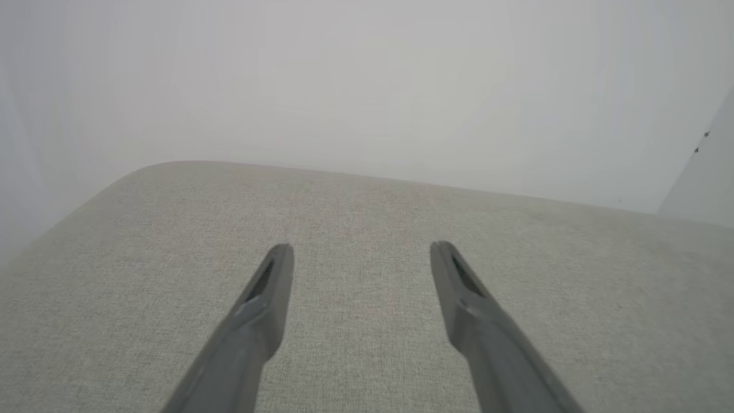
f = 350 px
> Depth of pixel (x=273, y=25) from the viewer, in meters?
0.546 meters or so.
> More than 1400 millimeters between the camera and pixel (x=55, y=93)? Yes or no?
no
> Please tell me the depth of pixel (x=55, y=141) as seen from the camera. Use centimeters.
About 62.3 centimeters from the camera.
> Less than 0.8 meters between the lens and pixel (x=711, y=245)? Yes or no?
yes
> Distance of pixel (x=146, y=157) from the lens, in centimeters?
65.0 centimeters, roughly.
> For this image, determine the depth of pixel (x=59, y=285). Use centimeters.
26.9 centimeters, roughly.
